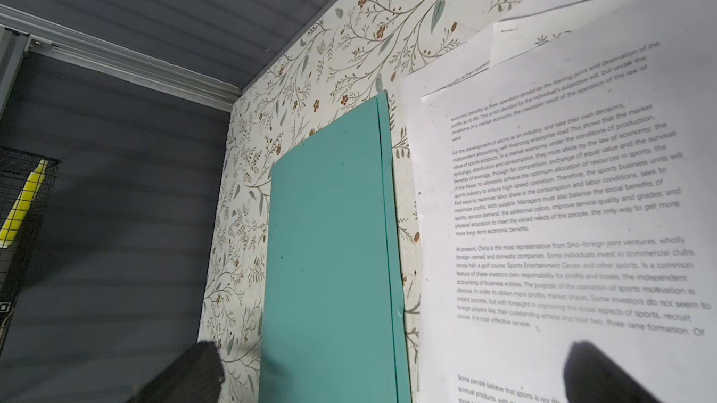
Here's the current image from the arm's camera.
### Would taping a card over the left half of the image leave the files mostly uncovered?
Yes

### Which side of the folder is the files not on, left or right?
Left

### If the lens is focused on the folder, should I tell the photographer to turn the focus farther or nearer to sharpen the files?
Nearer

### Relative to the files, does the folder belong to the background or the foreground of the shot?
The background

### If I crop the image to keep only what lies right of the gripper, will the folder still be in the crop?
No

